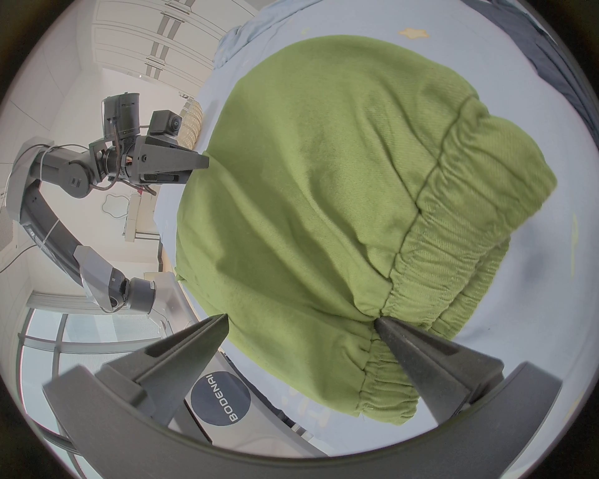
Operator: What's the range from the camera to the surface at (x=231, y=348)? Use centimetres. A rough figure will do.
Robot: 17 centimetres
Operator: The surface at (x=253, y=244) and the surface at (x=181, y=316): which one is nearer to the camera?
Robot: the surface at (x=253, y=244)
Operator: Is the surface at (x=154, y=256) farther from the camera than the surface at (x=216, y=232)?
Robot: yes
Operator: Please report the distance between the lens and the surface at (x=271, y=198). Use centimetres. A rough figure will do.
Robot: 12 centimetres
Operator: What depth does the camera see the surface at (x=186, y=320) at? Use centimetres. A rough figure will do.
Robot: 26 centimetres
Operator: How far is it from the surface at (x=154, y=256) over to the surface at (x=231, y=348)? Use centimetres. A rough figure will do.
Robot: 382 centimetres
